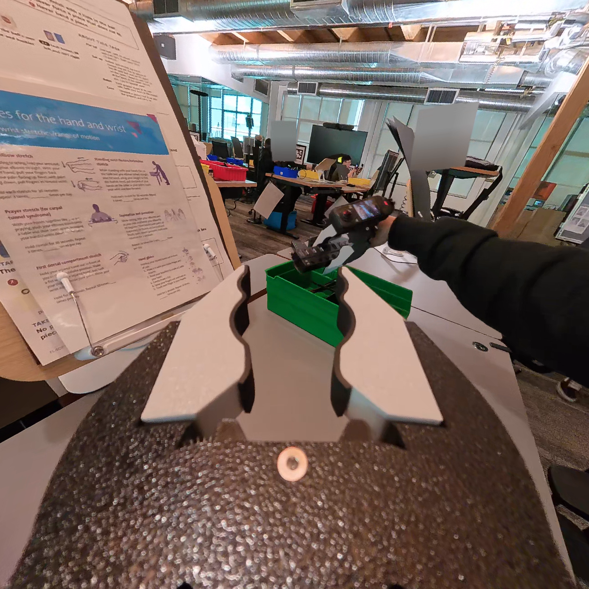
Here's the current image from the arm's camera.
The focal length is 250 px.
The green bin near (302,306) is at a depth of 20.5 inches.
The Euclidean distance from the green bin near (302,306) to the spot at pixel (73,54) measures 18.9 inches.
Comparing the spot at pixel (55,331) and the spot at pixel (43,426), the more distant object is the spot at pixel (43,426).
The distance from the camera to the spot at pixel (311,226) exceeds that to the spot at pixel (112,184) by 159.4 inches.
The estimated depth of the spot at pixel (282,420) from the camera is 14.1 inches.
